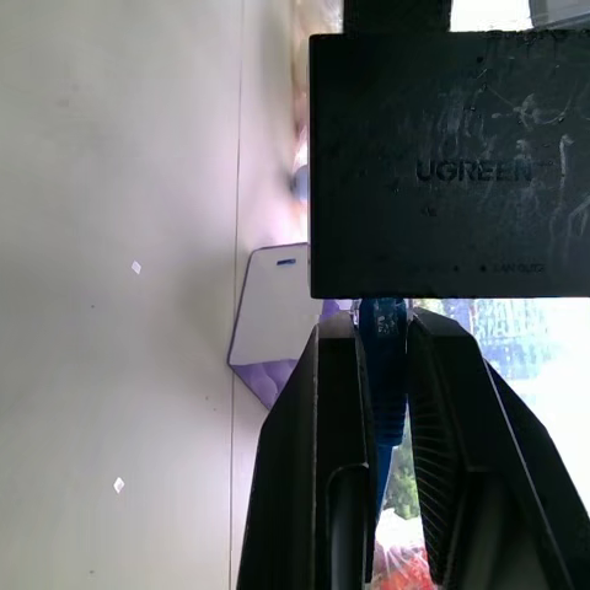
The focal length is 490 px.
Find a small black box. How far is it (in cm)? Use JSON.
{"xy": [473, 154], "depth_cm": 7.6}
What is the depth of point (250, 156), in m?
0.388
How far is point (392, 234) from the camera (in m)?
0.079
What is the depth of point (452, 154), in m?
0.076
